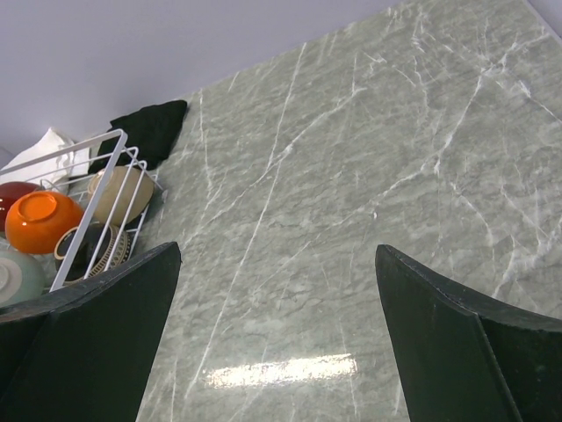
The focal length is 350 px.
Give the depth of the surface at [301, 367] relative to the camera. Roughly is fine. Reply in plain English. The surface at [301, 367] sits about 14 inches away.
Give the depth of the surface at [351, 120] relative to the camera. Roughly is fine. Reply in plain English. The surface at [351, 120] sits about 20 inches away.
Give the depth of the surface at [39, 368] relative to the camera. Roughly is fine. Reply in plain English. The surface at [39, 368] sits about 3 inches away.
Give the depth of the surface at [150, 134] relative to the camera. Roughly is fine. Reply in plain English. The surface at [150, 134] sits about 27 inches away.
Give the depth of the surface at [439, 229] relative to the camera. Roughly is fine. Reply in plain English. The surface at [439, 229] sits about 14 inches away.
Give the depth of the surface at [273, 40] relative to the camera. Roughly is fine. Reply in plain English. The surface at [273, 40] sits about 26 inches away.
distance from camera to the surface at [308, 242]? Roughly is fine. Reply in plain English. Roughly 17 inches from the viewpoint.
